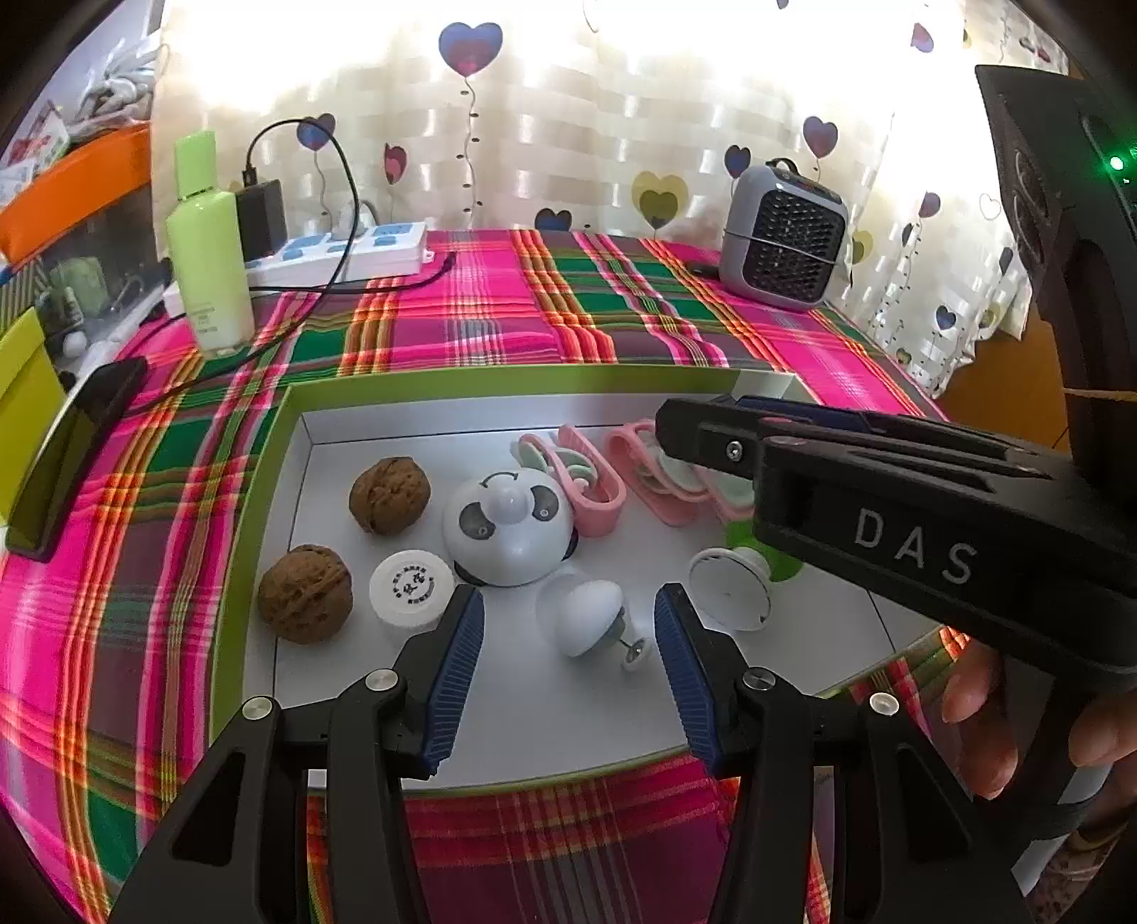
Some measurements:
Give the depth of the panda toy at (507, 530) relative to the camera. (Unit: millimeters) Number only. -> 138
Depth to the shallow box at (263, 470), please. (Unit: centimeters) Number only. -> 12.3
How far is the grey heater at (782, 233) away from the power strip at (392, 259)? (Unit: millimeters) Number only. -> 324
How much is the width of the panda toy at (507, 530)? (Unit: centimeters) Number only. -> 4.3
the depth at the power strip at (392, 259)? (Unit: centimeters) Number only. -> 28.8
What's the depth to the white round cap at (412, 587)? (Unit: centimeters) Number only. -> 11.9
